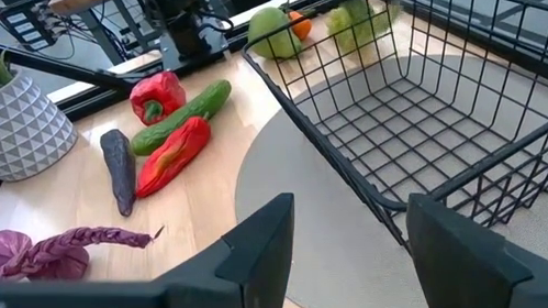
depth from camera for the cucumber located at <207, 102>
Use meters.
Close to 0.499 meters.
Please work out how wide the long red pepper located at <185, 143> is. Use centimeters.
Just about 3.7 centimeters.
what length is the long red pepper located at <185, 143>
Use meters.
Approximately 0.118 meters.
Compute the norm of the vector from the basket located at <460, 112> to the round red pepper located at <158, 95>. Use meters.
They're about 0.407 meters apart.
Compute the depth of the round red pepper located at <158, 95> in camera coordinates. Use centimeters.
I'd say 50.5 centimeters.
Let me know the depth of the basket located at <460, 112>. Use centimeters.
Close to 38.7 centimeters.
